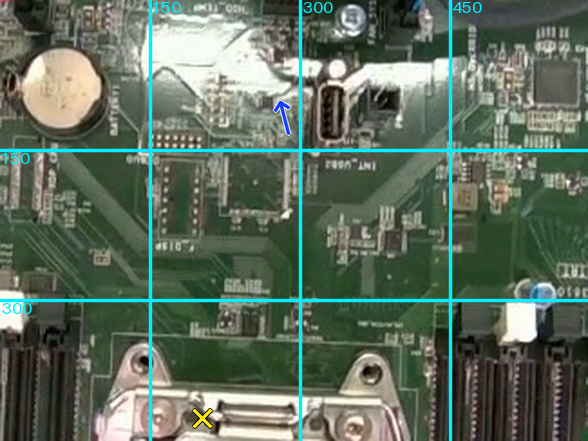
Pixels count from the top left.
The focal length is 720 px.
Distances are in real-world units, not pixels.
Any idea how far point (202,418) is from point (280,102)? Looks like 8.0 cm.
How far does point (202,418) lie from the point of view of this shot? Roughly 16.8 cm.
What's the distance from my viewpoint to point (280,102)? Roughly 18.2 cm.
